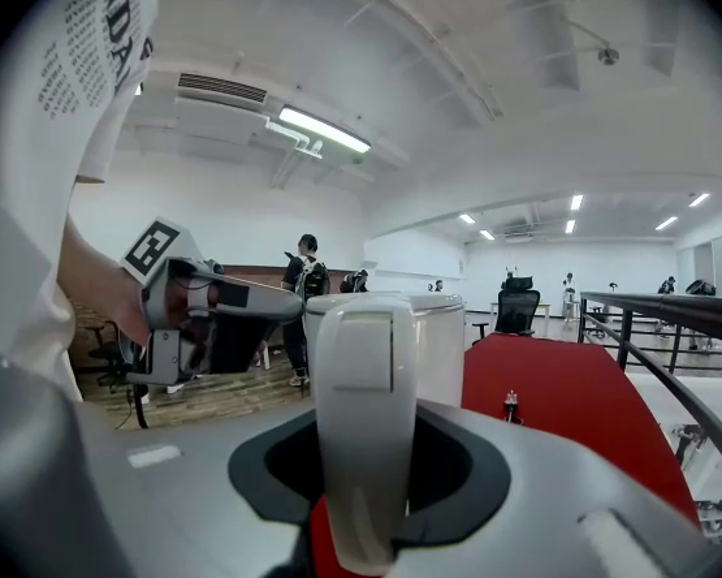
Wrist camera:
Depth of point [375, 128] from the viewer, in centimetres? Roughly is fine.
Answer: Looks like 233cm.
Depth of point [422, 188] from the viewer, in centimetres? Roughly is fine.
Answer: Looks like 284cm.
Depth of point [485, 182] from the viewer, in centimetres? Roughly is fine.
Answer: Looks like 207cm.
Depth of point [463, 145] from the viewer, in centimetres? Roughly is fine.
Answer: Looks like 222cm.
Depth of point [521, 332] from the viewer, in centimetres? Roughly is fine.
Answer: Looks like 140cm.
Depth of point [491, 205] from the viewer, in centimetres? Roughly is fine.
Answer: Looks like 209cm.
